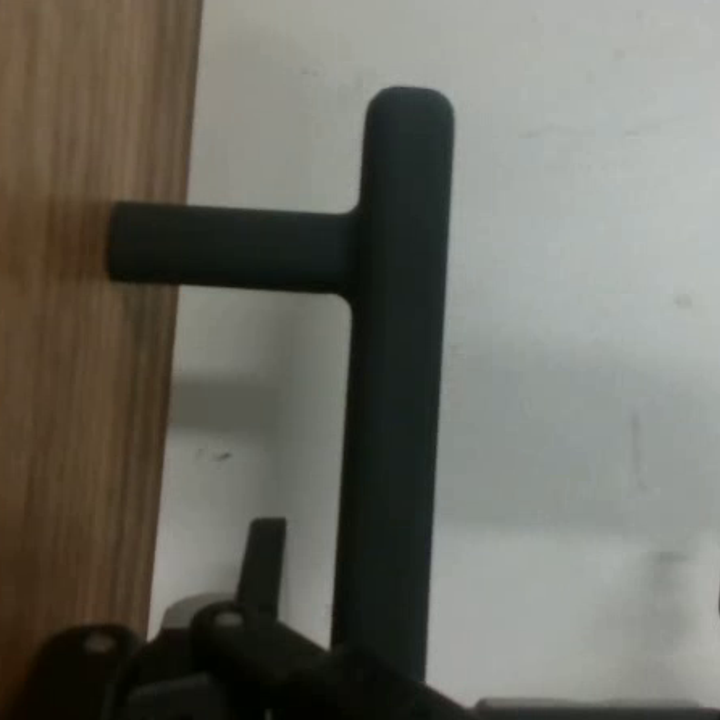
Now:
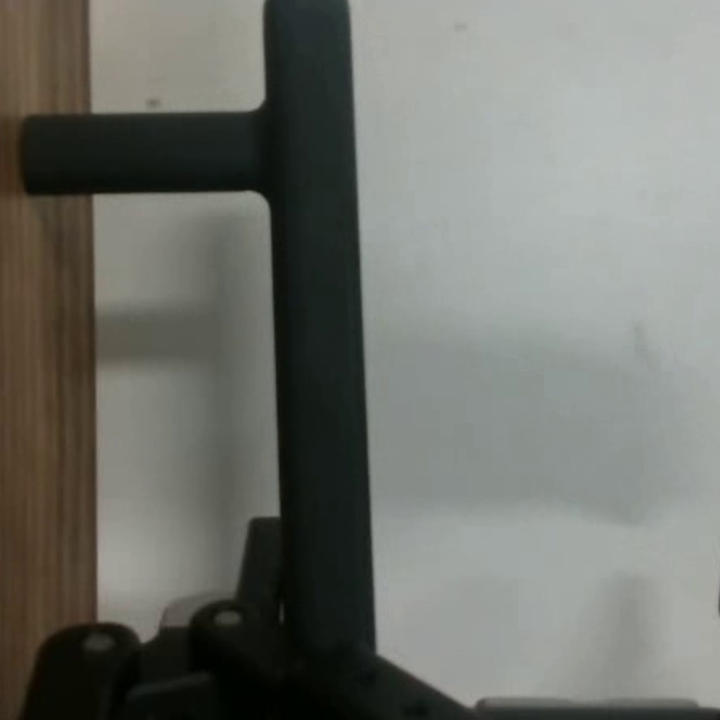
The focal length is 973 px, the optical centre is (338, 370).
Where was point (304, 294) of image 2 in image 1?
moved
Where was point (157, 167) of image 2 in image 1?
moved
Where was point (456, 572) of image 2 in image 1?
out of view
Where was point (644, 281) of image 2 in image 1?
out of view
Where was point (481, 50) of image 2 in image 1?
out of view
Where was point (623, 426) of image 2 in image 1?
out of view
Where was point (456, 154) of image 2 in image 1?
out of view
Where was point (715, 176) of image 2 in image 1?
out of view
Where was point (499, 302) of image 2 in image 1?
out of view
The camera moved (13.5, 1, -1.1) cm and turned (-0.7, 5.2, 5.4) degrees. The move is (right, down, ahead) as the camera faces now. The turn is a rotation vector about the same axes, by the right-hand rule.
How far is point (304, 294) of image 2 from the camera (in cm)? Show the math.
In image 1: it moved, so can't triangulate
Depth ≈ 12.8 cm
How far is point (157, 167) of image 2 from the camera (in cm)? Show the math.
In image 1: it moved, so can't triangulate
Depth ≈ 14.0 cm
